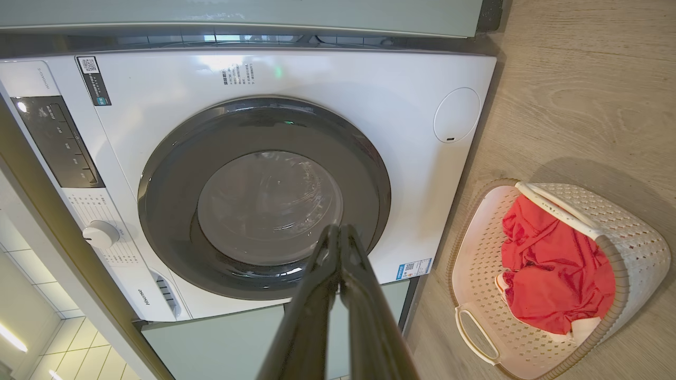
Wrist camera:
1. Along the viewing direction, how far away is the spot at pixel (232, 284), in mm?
583
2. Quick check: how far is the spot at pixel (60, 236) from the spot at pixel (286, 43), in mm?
536
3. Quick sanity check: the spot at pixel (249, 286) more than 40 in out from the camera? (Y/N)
N
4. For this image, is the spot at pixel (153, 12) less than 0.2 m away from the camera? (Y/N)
N
